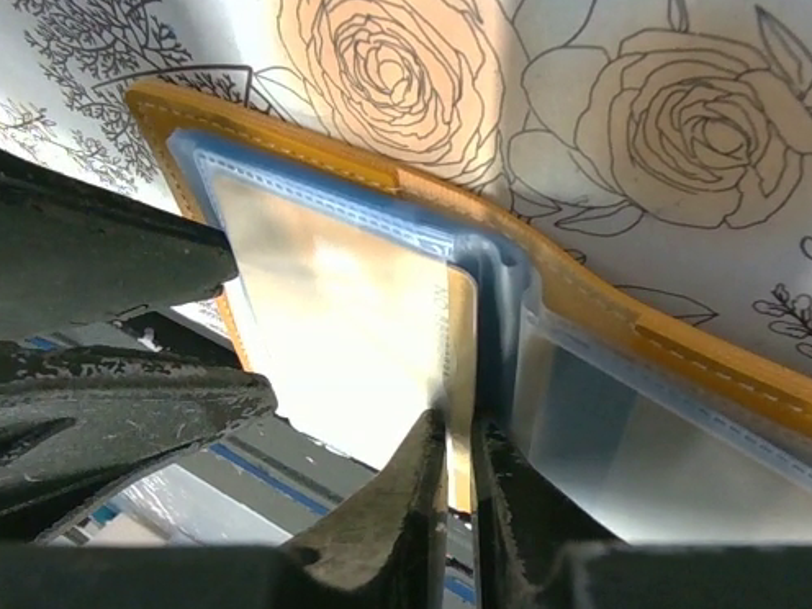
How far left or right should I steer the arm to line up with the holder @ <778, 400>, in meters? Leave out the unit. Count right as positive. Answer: +0.043
